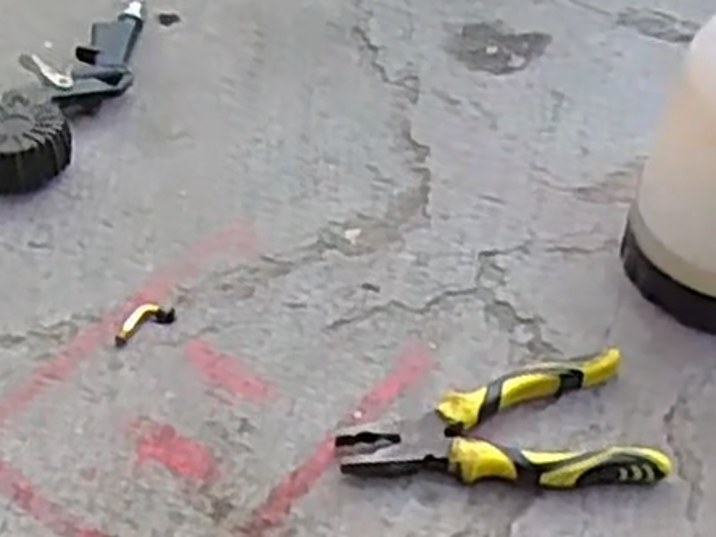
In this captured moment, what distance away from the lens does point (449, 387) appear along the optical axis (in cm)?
71.2

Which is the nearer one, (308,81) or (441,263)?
(441,263)

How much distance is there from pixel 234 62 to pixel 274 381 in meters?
0.344

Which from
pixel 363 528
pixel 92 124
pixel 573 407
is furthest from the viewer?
pixel 92 124

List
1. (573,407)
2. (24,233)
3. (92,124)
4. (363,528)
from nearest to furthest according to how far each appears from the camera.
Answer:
(363,528), (573,407), (24,233), (92,124)

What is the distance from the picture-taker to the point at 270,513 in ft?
2.140

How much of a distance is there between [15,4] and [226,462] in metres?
0.508

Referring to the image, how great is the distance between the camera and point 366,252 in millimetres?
802

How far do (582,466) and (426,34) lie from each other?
46.5 cm

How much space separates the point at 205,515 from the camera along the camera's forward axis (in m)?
0.647

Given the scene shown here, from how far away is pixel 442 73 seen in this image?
95.4 centimetres

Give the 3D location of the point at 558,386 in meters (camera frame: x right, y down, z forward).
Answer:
(0.125, 0.073, 0.712)

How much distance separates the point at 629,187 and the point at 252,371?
33.4 centimetres

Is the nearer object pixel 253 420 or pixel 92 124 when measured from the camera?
pixel 253 420

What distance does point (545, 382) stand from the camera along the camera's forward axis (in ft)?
2.323

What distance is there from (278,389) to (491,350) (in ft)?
0.459

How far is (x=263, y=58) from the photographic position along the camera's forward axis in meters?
0.958

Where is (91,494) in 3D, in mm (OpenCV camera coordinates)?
(-149, 125, 651)

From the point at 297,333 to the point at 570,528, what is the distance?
21.1 centimetres

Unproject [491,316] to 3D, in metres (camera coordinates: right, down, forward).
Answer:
(0.089, 0.032, 0.764)

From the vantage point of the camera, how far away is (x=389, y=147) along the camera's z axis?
885 mm

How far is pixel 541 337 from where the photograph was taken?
0.756 meters

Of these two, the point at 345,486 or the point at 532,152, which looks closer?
the point at 345,486
